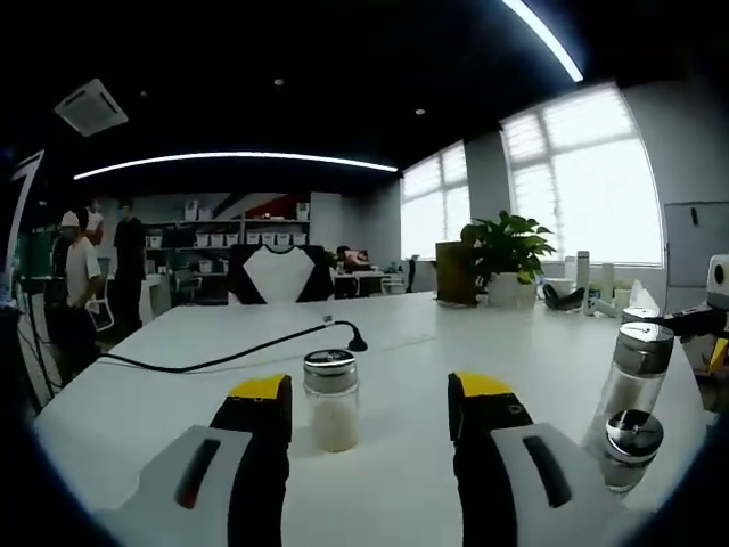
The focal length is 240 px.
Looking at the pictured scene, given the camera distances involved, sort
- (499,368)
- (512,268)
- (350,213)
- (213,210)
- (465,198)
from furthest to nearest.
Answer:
(350,213)
(213,210)
(465,198)
(512,268)
(499,368)

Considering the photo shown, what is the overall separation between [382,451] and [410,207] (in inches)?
166.30

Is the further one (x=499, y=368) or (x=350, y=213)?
(x=350, y=213)

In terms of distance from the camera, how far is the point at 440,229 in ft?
11.43

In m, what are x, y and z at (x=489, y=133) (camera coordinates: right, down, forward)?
(1.469, -1.719, 2.403)

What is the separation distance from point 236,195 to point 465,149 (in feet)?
14.27

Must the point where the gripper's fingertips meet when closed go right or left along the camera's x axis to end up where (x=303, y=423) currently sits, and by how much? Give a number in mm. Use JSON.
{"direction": "left", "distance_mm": 69}

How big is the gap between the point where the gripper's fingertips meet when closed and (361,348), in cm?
31.9

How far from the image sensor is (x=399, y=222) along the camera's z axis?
14.313 ft

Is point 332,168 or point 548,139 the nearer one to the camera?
point 548,139

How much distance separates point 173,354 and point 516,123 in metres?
3.27

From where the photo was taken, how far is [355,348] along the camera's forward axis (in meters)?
0.43

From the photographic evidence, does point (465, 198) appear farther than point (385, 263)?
No

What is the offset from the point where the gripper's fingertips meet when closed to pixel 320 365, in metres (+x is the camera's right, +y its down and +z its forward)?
(-0.037, 0.022, 0.047)

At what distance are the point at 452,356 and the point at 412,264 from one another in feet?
5.02

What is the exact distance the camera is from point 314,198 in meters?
4.93

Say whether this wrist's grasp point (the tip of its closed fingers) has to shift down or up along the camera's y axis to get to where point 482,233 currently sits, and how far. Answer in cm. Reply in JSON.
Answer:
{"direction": "up", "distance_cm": 19.2}

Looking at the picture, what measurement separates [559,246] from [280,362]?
97.09 inches

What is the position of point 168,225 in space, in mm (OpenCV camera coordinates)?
(-4001, -893, 3365)

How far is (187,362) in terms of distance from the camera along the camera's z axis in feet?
0.96

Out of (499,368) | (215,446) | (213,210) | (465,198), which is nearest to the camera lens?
(215,446)

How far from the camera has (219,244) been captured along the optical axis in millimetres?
4015

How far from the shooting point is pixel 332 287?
1.06 meters

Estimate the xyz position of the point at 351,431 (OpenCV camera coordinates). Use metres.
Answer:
(-0.018, 0.139, 0.174)

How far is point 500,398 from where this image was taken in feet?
0.24

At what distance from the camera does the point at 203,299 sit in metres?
3.82

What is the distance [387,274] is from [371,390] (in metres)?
2.95
